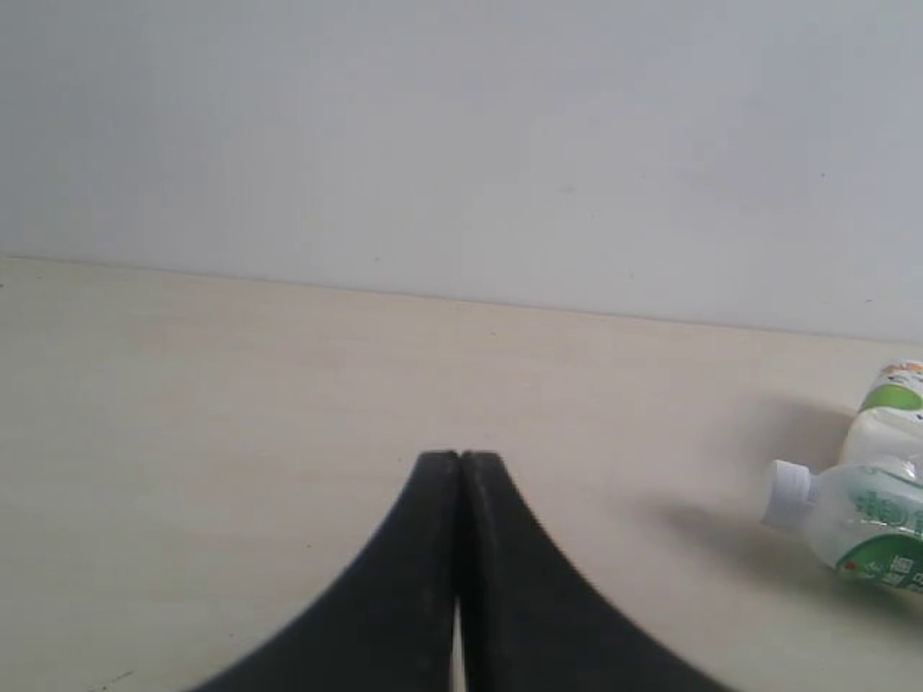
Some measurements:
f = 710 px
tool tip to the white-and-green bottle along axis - 21.8 centimeters.
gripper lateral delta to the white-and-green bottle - Right 20.9 centimeters.
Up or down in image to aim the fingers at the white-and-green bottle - Down.
